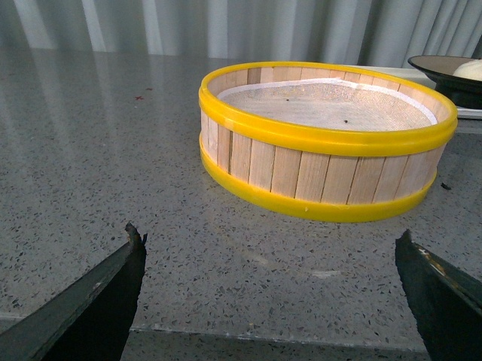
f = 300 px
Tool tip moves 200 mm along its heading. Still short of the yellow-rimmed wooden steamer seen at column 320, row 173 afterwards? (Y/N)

N

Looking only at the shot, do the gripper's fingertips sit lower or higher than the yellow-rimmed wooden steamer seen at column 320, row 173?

lower

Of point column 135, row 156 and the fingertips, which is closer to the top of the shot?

point column 135, row 156

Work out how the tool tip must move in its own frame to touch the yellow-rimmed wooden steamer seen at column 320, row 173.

right: 43 mm / down: 21 mm / forward: 94 mm

